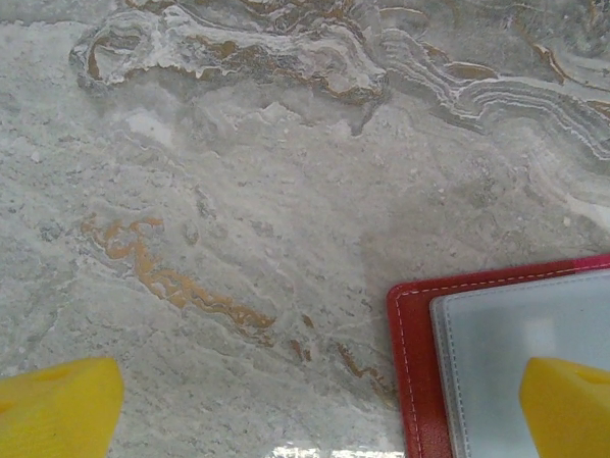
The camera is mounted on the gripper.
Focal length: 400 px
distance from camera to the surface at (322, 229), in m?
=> Its depth is about 0.129 m.
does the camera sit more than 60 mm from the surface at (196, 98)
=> yep
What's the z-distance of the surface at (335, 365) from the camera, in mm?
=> That's 127 mm.
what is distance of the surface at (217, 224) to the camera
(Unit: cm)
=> 13.1 cm or so.
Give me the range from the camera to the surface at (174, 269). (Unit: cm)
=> 13.2 cm, roughly.
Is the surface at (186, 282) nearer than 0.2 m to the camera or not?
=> yep
